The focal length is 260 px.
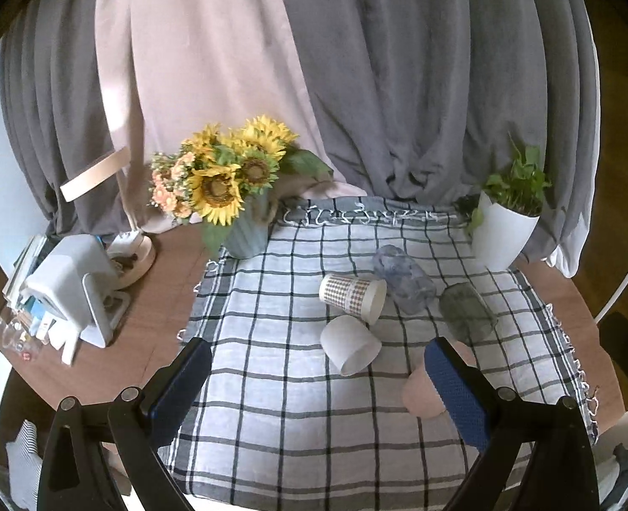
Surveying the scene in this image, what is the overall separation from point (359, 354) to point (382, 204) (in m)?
0.410

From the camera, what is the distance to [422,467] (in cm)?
22.3

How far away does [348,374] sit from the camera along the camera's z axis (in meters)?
0.331

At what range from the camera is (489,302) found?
41.0cm

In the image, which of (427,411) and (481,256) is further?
(481,256)

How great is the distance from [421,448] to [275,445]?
7.46 inches

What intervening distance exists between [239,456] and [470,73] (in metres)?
0.819

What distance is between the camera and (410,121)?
475mm

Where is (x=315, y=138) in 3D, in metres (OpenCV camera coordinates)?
(0.002, -0.279, 0.575)

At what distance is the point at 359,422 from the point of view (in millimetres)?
286

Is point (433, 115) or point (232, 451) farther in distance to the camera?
point (433, 115)

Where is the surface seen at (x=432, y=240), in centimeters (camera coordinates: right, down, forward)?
(27.6, -3.7, 56.0)

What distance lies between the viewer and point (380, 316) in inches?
16.34

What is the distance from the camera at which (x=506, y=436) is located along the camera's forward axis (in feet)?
0.143

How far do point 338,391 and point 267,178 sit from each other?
0.324 meters

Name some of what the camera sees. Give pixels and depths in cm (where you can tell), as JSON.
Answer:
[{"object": "white cup", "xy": [349, 342], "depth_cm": 31.4}, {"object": "white plant pot", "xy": [501, 236], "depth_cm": 42.0}, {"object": "bluish clear glass", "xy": [403, 279]}, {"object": "grey glass", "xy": [467, 313]}, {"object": "patterned paper cup", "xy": [353, 296], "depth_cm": 38.1}, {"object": "sunflower vase", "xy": [244, 232], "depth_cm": 49.3}]

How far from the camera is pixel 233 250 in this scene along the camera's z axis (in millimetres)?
529
